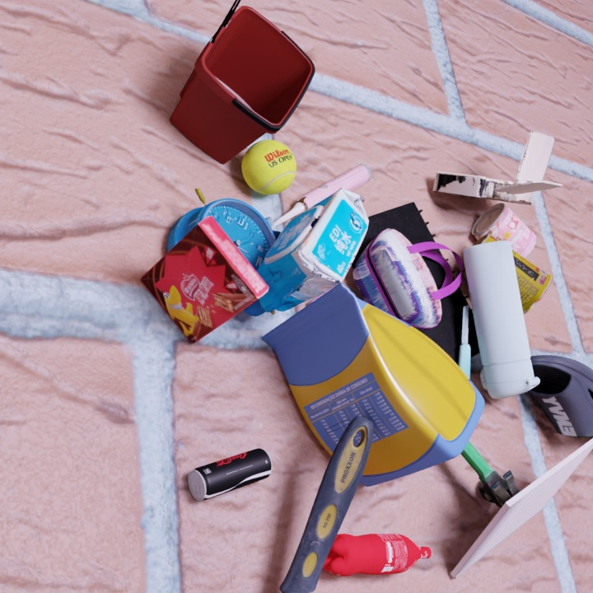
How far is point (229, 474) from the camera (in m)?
0.726
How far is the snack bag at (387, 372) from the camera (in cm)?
80.6
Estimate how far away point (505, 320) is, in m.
0.980
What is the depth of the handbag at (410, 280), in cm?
98.1
